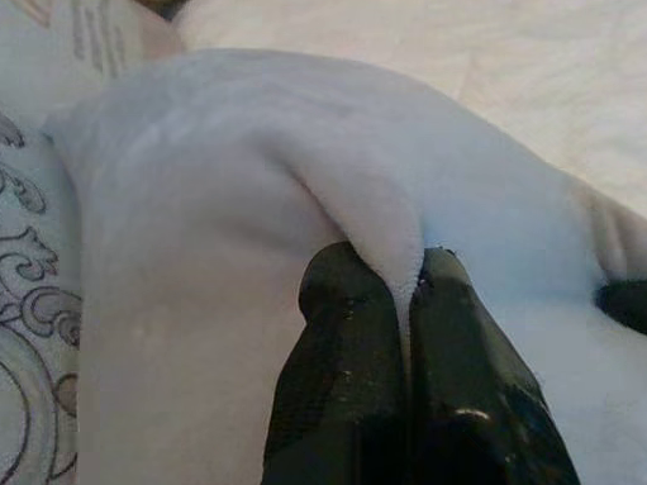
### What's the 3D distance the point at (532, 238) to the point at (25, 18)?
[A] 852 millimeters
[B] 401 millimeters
B

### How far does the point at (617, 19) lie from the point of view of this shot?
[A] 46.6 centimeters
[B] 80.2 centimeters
A

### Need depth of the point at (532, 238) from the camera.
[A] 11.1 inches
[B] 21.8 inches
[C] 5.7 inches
C

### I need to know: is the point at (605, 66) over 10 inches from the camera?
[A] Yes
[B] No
A

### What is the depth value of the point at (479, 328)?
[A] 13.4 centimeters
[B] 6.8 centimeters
B

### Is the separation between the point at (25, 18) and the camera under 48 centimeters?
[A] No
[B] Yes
B

